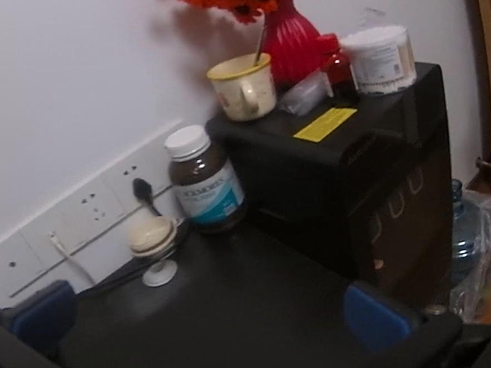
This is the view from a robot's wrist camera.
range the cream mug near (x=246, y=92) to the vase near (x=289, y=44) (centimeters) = 11.9
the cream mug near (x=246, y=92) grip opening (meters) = 0.087
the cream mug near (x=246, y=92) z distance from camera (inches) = 22.8
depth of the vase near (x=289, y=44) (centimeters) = 61.2
